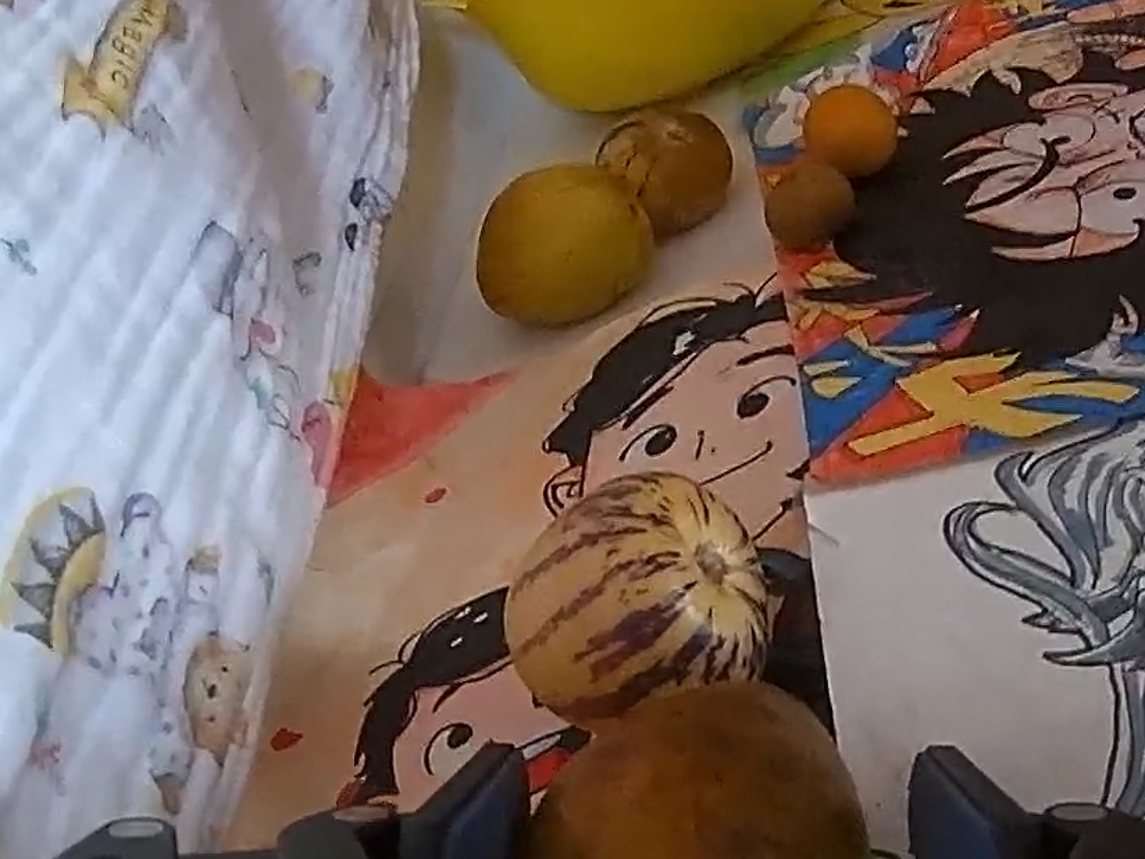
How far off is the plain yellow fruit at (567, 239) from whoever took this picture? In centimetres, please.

31 cm

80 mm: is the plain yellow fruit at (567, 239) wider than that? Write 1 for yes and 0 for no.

0

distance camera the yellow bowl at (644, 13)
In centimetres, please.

40 cm

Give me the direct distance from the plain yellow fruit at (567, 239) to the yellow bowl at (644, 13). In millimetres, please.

155 mm

